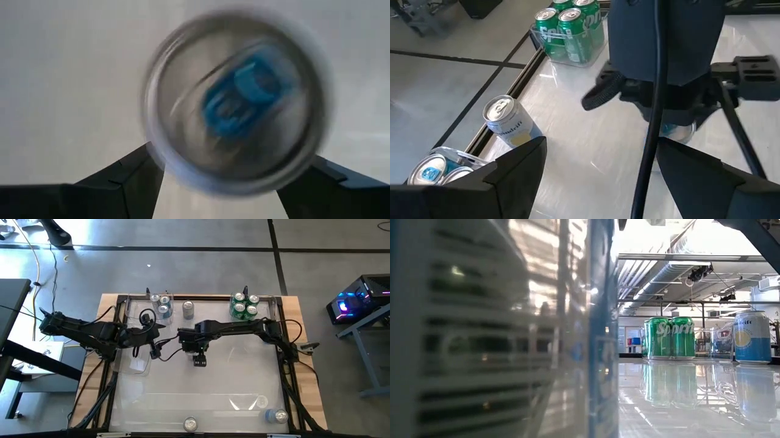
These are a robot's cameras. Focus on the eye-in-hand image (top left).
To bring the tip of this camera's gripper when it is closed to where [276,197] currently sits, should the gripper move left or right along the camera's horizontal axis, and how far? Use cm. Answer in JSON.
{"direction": "right", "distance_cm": 7.0}

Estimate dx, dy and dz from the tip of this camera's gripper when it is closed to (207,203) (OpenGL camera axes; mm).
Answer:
(0, -82, -104)

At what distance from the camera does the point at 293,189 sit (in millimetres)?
80

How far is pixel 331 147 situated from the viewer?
0.19 metres

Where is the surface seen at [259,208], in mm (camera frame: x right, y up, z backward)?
(64, -104, -208)

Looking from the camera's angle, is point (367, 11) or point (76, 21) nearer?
point (367, 11)

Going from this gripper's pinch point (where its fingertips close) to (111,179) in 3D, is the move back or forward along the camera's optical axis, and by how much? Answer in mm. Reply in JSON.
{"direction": "back", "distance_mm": 48}

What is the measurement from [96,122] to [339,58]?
0.24 m

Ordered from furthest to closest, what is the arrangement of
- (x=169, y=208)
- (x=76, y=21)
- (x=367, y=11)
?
(x=169, y=208), (x=76, y=21), (x=367, y=11)

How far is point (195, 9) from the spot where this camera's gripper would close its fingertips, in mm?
133

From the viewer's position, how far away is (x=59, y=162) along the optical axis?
0.736 ft

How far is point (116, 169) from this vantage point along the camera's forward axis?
0.07 m

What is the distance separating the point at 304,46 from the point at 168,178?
185mm

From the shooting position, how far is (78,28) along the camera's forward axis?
0.20 metres

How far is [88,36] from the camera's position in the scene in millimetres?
196

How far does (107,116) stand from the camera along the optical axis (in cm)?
20.9

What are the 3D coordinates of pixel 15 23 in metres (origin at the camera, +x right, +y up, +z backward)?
(-0.188, 0.089, -0.202)

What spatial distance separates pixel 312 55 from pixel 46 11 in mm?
262

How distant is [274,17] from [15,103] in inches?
11.21

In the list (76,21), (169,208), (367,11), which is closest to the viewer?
(367,11)

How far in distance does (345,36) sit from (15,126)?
35.0cm

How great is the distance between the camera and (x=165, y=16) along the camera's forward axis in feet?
0.61

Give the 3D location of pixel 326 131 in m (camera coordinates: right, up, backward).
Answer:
(0.122, -0.021, -0.187)

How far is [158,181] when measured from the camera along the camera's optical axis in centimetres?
9.2

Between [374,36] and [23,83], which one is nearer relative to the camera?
[374,36]

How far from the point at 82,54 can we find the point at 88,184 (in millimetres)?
184

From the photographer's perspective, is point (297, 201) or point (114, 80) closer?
point (297, 201)
